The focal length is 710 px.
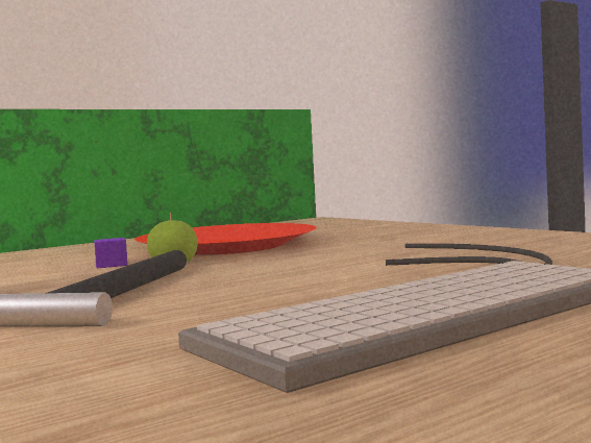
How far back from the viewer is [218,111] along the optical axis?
1.423 metres

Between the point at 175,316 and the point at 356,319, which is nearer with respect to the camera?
the point at 356,319

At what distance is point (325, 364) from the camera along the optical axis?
15.64 inches

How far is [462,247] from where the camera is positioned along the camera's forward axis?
35.32 inches

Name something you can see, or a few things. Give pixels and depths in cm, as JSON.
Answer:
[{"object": "plate", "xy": [243, 235], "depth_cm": 115.9}, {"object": "block", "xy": [111, 252], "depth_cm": 92.5}, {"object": "hammer", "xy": [73, 304], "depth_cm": 57.4}]

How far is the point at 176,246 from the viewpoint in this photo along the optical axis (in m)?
0.872

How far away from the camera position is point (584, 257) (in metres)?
0.773

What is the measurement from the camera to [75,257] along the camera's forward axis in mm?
1048

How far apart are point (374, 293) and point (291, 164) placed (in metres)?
0.988

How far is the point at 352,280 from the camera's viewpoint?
71.8 centimetres

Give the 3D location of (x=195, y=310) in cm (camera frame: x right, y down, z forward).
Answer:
(-8.6, 7.7, 62.1)

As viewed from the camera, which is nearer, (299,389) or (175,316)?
(299,389)

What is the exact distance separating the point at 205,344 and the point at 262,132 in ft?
3.477

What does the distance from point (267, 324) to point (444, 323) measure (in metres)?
0.117

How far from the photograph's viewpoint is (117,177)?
131.3cm

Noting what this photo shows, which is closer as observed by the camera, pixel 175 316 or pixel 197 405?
pixel 197 405

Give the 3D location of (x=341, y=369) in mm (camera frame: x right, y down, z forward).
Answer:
(26, 84, 404)

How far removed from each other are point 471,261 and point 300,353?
43.3 centimetres
